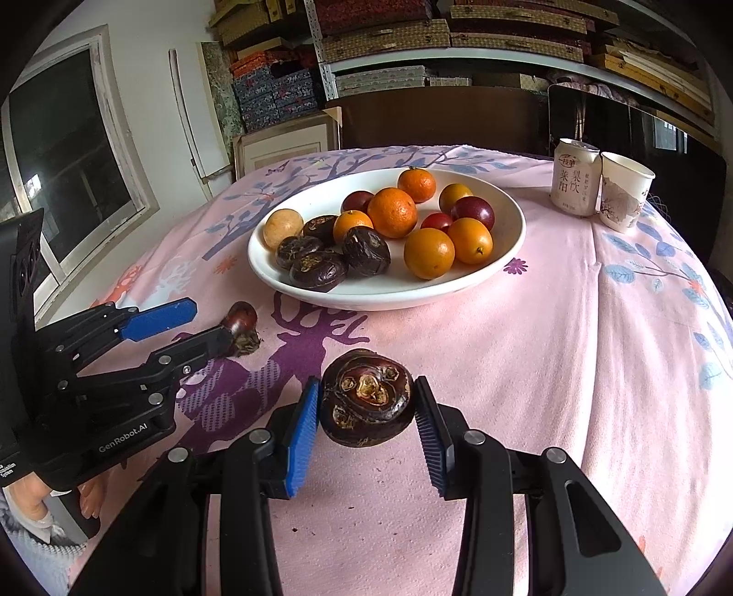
### What's the distance from my viewpoint to the point at x=598, y=402?
Approximately 11.7cm.

### Distance of the point at x=470, y=335 from the lens?
That's 17.4cm.

### How far does the point at x=533, y=305 lie from the point of view of this shot?
18.1cm from the camera.

### Can you tell how far the point at x=383, y=327 is from the camera?
19.2cm or so.

### what is distance between the point at x=533, y=305 and the point at x=383, y=327
Close to 11.2cm.

### Not the pixel distance, the real one: how far is the point at x=287, y=267 from the point at x=598, y=402?
My estimate is 24.6cm.

### Identify whichever of the point at x=418, y=251 and the point at x=287, y=267 lies farther from the camera.
That's the point at x=287, y=267.

### What depth would a depth sensor at the camera report for the point at x=332, y=416?
10.4cm, roughly.

